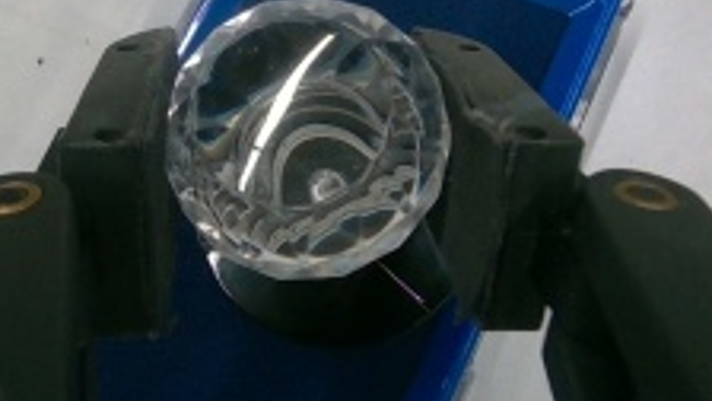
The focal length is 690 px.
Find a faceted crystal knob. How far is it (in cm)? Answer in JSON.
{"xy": [306, 109], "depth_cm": 8.7}
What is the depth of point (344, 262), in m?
0.09
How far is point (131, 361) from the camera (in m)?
0.14
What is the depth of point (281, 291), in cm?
11.7
